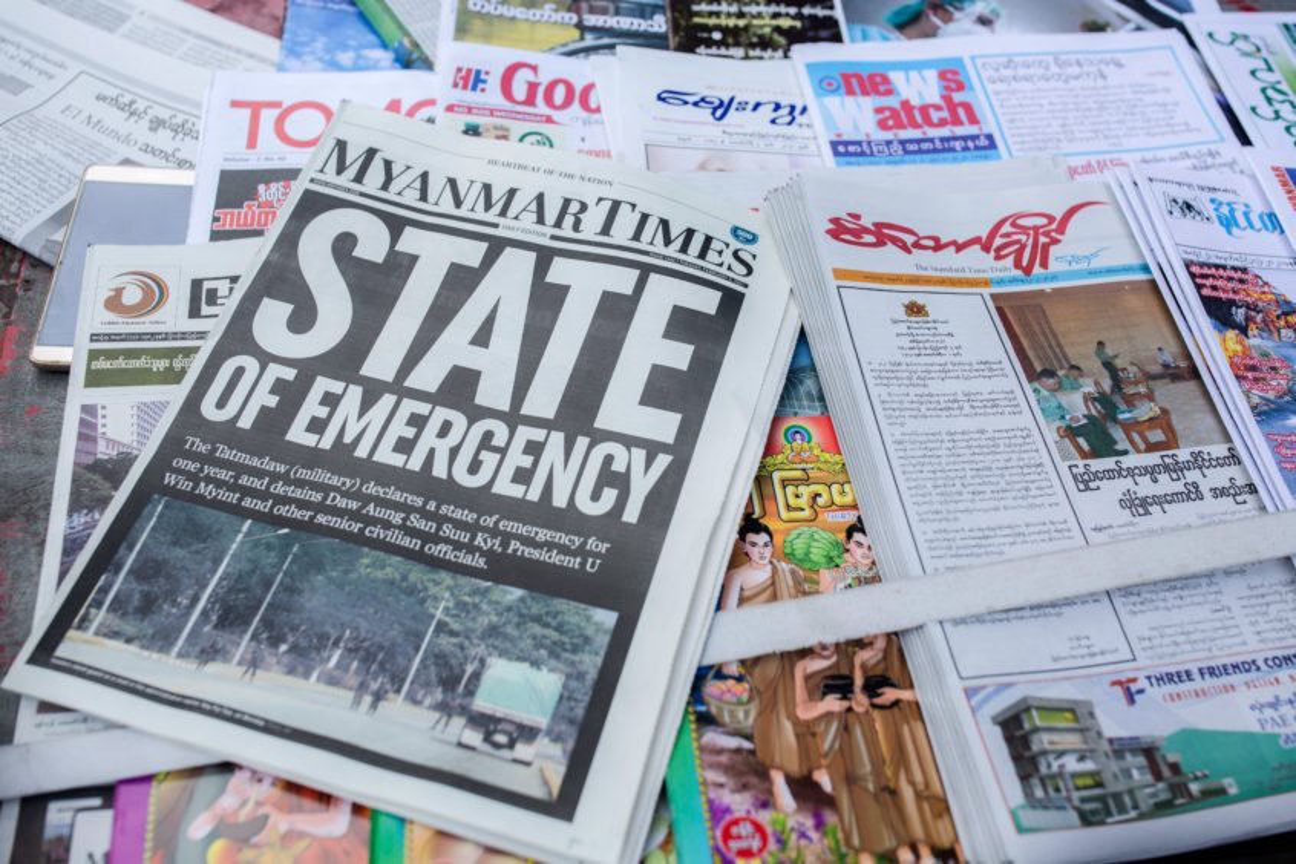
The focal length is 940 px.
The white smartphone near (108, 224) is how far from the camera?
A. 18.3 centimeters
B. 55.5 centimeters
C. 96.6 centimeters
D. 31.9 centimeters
B
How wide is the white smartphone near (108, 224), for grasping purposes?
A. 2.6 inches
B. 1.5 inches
A
